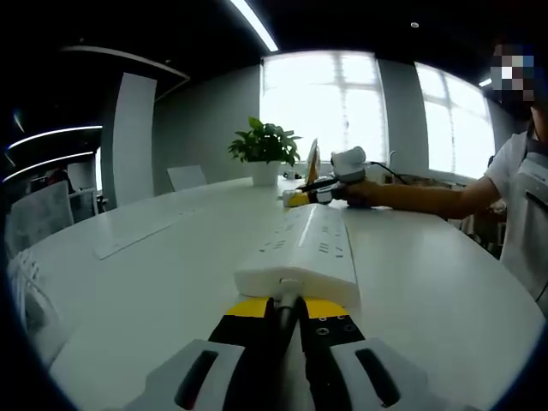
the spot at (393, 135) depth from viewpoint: 79 in.
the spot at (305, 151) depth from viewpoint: 95 in.
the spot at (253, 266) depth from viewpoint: 5 in.
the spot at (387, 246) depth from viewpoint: 8 in.
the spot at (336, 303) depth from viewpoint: 4 in.
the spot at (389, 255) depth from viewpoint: 7 in.
